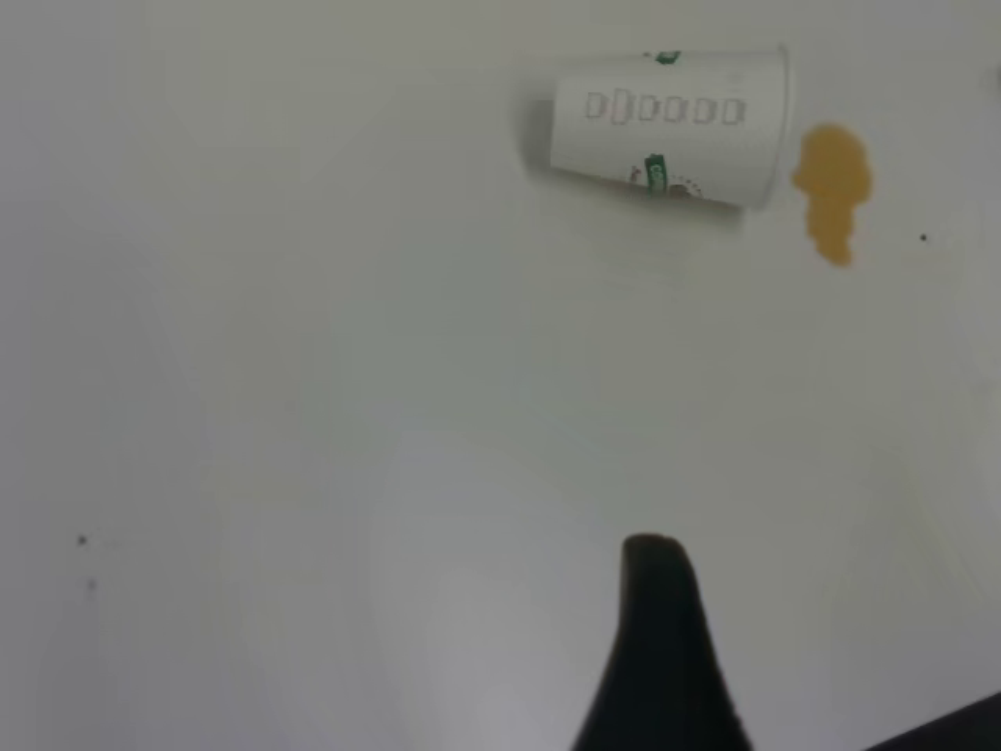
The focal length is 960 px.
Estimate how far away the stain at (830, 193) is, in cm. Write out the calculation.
Physical size ≈ 4.3 cm
Endpoints: (794, 184), (864, 202)
Size in the image = √((864 - 794)² + (202 - 184)²) = 72 px
Depth = focal length × physical size / size in the image = 960 × 4.3 / 72 = 57.3 cm
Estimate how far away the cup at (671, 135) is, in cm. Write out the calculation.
Physical size ≈ 7.1 cm
Endpoints: (671, 52), (671, 196)
Size in the image = 196 - 52 = 144 px
Depth = focal length × physical size / size in the image = 960 × 7.1 / 144 = 47.3 cm
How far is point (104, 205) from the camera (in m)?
0.508
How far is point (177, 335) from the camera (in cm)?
48.7
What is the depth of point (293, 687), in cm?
43.0
